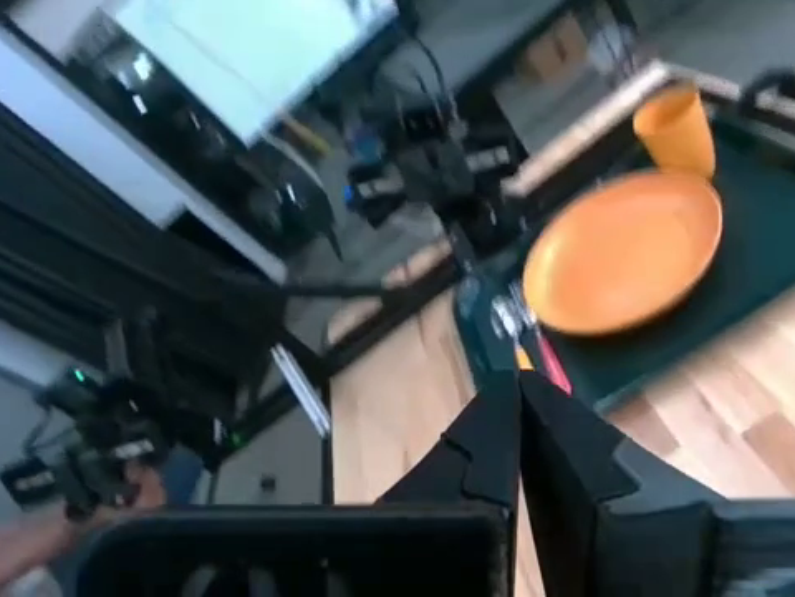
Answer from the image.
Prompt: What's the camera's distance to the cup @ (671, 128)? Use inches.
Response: 23.9 in

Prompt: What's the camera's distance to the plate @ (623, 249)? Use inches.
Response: 26.0 in

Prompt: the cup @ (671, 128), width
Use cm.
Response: 7.3 cm

